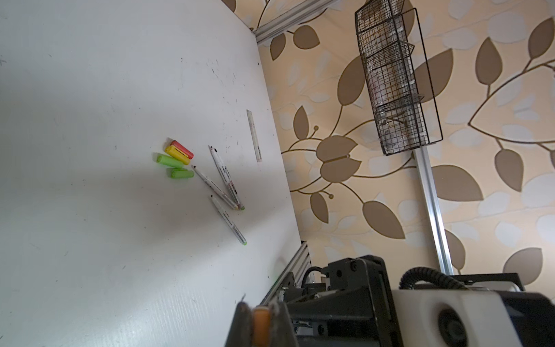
Relative to the camera, the spot at column 261, row 162 sits at a depth of 633 mm.
The z-distance from the camera to the spot at column 365, row 281 is 172 mm.
For the spot at column 474, row 53 versus the spot at column 338, row 21, the deeper object is the spot at column 338, row 21.
